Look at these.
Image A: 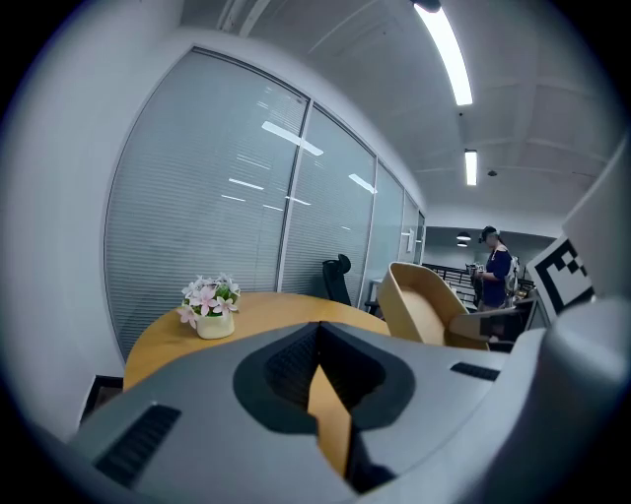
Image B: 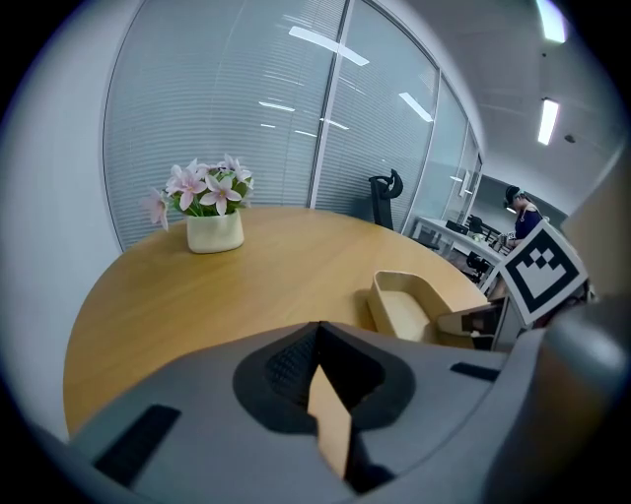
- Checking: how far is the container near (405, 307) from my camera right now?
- Maybe 22.0 centimetres.
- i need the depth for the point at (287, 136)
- Its depth is about 60.2 centimetres.
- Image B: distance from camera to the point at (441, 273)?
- 37.0 centimetres from the camera.
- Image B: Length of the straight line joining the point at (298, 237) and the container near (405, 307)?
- I get 31.0 centimetres.
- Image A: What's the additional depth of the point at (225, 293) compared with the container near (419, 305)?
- It's 24.8 centimetres farther away.
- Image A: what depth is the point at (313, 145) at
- Depth: 106.2 centimetres.
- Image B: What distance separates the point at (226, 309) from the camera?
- It's about 17.3 centimetres away.
